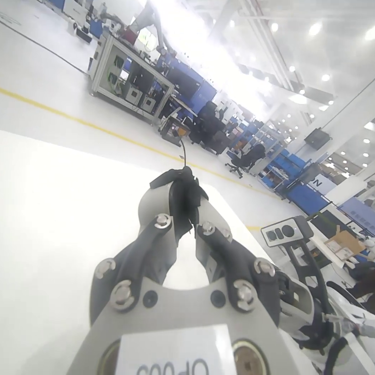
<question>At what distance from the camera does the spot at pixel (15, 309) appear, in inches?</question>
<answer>around 7.7 in</answer>
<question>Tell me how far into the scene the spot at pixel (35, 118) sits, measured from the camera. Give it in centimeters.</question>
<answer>around 153.1 cm</answer>
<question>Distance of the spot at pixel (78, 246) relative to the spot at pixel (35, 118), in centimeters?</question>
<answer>around 193.6 cm</answer>
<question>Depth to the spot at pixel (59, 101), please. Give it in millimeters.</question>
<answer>around 2006 mm</answer>
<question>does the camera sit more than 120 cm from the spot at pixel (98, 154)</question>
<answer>yes</answer>
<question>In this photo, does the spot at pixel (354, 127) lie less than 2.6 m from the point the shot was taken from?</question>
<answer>no</answer>
